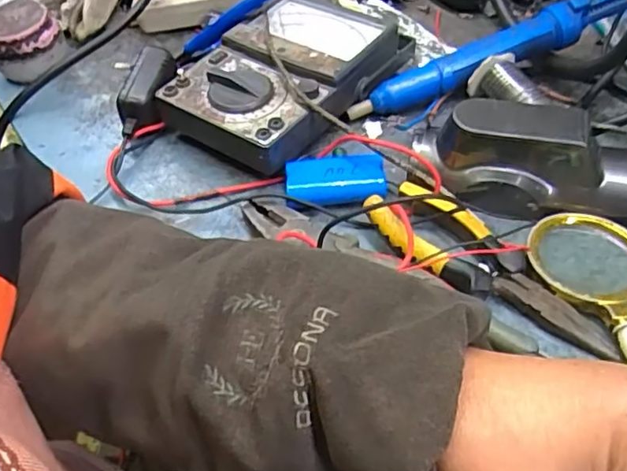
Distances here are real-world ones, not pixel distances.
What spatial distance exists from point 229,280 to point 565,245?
22.2 centimetres

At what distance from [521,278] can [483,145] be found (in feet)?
0.29

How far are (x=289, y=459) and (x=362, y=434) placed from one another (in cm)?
3.8

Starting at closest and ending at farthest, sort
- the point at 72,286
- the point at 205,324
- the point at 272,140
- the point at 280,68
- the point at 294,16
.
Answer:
the point at 205,324
the point at 72,286
the point at 272,140
the point at 280,68
the point at 294,16

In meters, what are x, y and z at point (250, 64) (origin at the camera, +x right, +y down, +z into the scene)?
(-0.048, -0.131, 0.460)

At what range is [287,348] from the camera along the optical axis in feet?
0.79

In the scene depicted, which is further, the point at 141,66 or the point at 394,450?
the point at 141,66

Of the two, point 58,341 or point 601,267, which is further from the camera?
point 601,267

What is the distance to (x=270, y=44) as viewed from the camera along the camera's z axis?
1.505ft

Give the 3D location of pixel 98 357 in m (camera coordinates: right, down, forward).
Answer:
(-0.094, 0.053, 0.272)

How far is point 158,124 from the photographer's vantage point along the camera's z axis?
46.4 cm

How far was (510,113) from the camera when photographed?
384mm

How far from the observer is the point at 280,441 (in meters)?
0.24

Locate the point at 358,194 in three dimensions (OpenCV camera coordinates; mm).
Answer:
(30, -27, 403)

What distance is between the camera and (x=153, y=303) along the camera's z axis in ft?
0.88

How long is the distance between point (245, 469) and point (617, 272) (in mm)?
240

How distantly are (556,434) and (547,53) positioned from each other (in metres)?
0.35

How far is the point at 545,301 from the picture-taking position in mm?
345

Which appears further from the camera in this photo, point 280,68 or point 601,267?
point 280,68

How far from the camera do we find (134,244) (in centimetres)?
29.9

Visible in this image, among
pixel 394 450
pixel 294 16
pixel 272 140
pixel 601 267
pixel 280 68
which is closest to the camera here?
pixel 394 450

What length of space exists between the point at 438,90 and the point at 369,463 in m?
0.32

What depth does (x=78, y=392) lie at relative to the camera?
0.937 ft
